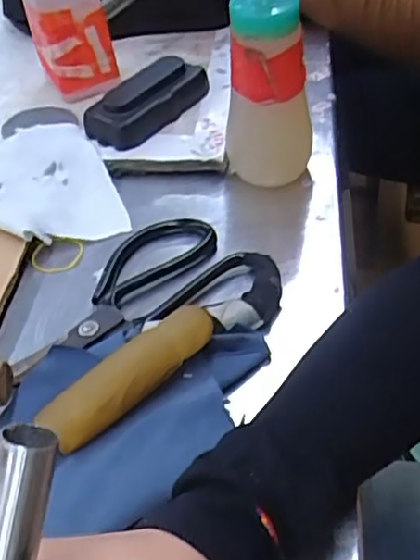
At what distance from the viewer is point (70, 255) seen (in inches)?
17.55

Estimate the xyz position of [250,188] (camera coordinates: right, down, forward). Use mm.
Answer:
(32, -69, 481)

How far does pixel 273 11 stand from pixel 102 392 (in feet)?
0.835

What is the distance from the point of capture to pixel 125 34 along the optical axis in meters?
0.625

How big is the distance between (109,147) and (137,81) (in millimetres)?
64

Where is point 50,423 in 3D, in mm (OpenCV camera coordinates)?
(-80, 73, 316)

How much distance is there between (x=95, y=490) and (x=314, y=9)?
1.699 ft

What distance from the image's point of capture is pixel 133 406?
32.8 cm

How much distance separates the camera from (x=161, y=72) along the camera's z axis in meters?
0.528

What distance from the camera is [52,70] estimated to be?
1.747ft

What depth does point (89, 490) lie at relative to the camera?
294 millimetres

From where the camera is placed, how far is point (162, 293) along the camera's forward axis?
417 millimetres

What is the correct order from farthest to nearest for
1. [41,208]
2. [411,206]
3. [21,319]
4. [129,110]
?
1. [411,206]
2. [129,110]
3. [41,208]
4. [21,319]

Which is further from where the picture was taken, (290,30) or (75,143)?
(75,143)

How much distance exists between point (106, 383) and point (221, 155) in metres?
0.234

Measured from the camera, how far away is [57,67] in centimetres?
53.1

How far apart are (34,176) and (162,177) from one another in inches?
3.70

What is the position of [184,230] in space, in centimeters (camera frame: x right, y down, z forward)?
(-1.7, -3.4, 45.0)

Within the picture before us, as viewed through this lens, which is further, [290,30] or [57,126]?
[57,126]

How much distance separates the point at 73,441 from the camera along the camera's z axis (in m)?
0.317

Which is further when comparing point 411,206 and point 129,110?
point 411,206

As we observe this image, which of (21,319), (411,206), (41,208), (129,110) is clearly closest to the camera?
(21,319)

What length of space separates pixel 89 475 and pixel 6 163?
0.279 m
